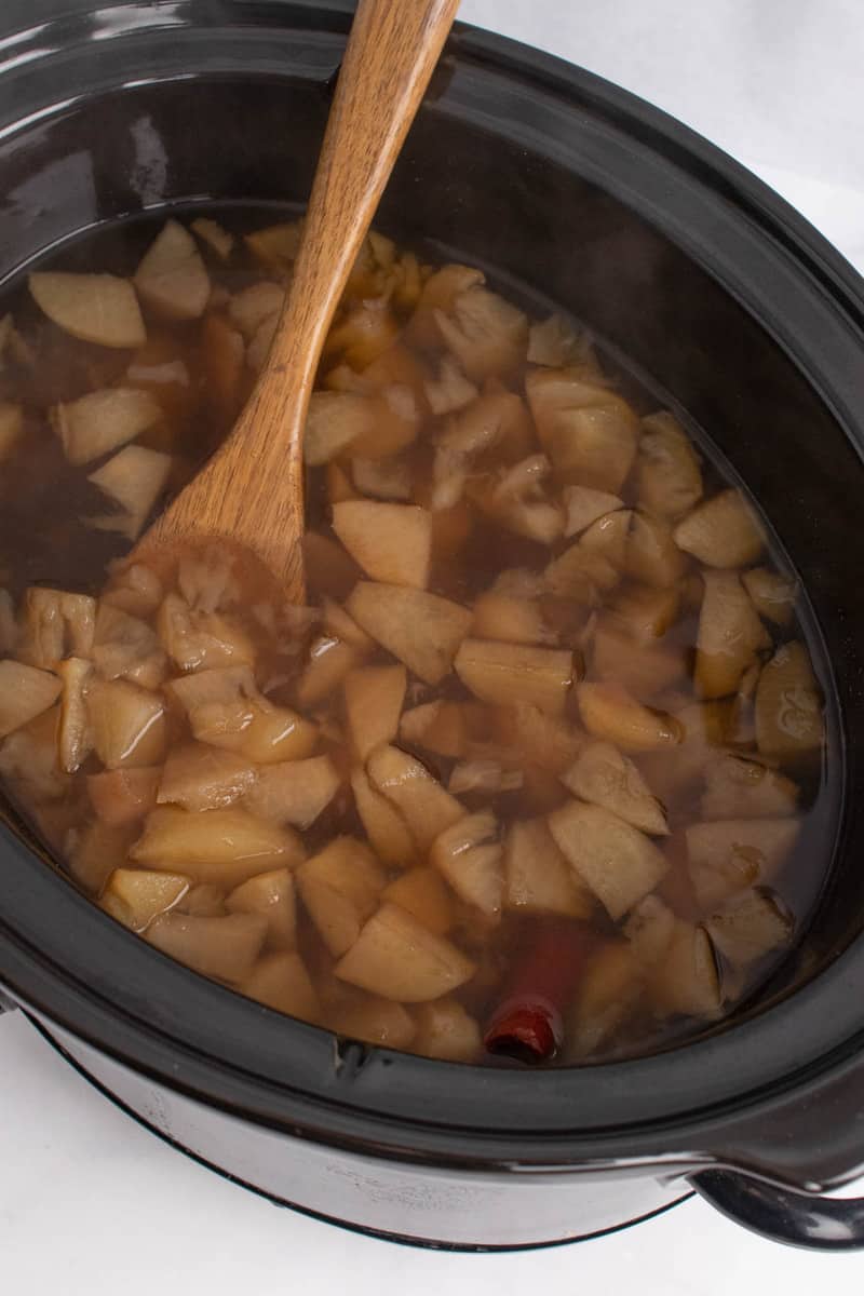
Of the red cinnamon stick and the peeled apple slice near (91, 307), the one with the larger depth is the peeled apple slice.
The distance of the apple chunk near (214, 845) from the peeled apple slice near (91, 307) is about 190 millimeters.
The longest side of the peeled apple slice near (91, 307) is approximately 39 millimeters.
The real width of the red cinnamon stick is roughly 17 millimeters.
